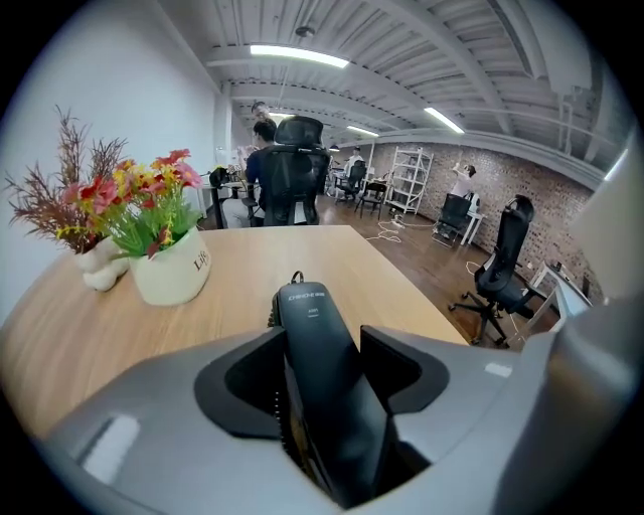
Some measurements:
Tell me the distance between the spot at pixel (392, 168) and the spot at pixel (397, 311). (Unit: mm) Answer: About 5441 millimetres.
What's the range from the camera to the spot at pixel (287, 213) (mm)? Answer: About 1099 millimetres.
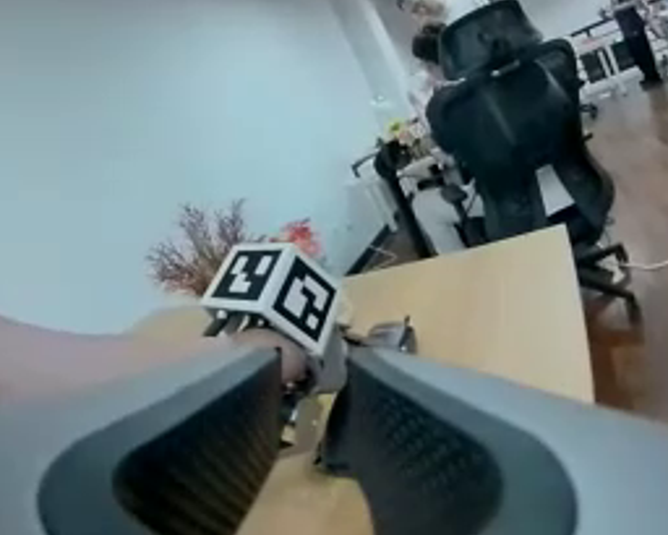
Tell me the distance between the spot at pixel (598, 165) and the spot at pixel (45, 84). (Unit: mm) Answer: About 2201 millimetres.
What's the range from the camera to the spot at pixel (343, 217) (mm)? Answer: About 3092 millimetres.
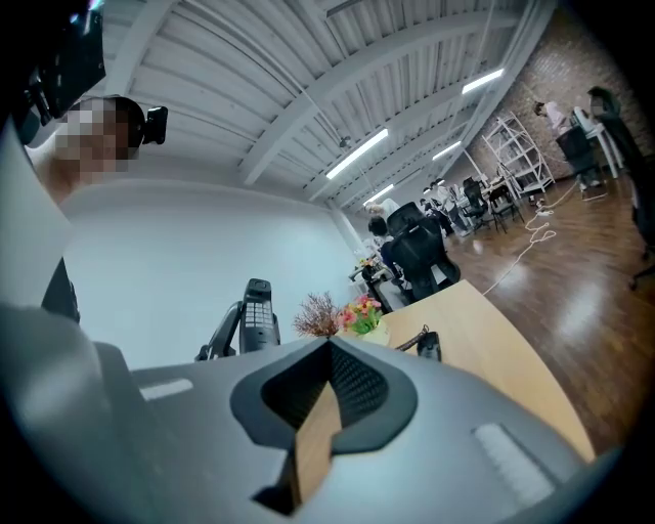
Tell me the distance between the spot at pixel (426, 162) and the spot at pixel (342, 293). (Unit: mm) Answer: About 5105 millimetres.
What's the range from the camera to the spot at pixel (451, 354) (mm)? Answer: About 281 millimetres.
